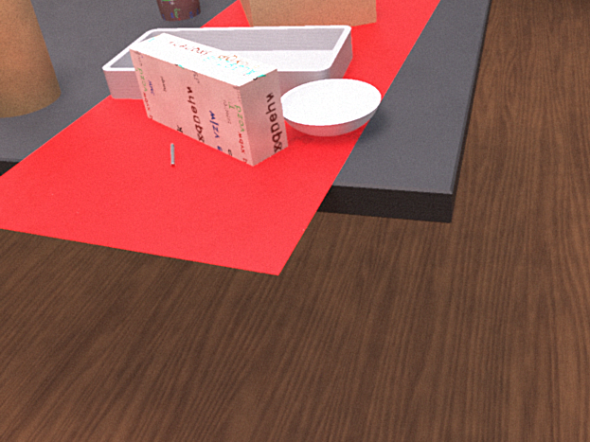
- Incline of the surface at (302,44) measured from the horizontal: 90°
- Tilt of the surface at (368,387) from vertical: 90°
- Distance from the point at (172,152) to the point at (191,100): 4.7 cm
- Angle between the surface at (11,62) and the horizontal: 89°
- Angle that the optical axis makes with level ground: 36°
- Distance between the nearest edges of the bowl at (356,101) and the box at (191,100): 0.6 cm
